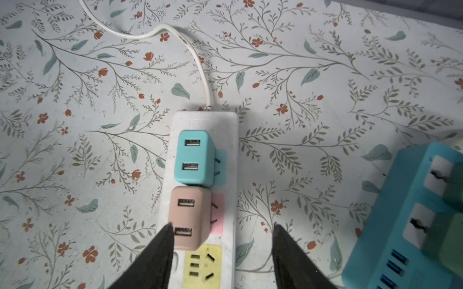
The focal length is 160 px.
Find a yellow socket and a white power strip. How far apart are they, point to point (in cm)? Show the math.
Yellow socket: pixel (201, 266), depth ≈ 14.6 cm
White power strip: pixel (229, 175), depth ≈ 16.5 cm
Difference in the image plane ≈ 7.8 cm
Depth difference = 16.5 − 14.6 = 1.9 cm
Total distance = √(difference in the image plane² + depth difference²) = √(7.8² + 1.9²) = 8.0 cm
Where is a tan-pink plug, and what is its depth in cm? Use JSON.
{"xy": [188, 214], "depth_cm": 11.6}
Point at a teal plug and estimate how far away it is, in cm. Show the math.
Position in the image: (194, 158)
Opposite edges: (193, 184), (199, 130)
Size in pixels = √((199 − 193)² + (184 − 130)²) = 54 px
Real size ≈ 4.0 cm
Depth = focal length × real size / size in pixels = 160 × 4.0 / 54 = 11.9 cm
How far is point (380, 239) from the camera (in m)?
0.147
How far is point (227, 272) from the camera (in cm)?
14.4
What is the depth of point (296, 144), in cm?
19.8
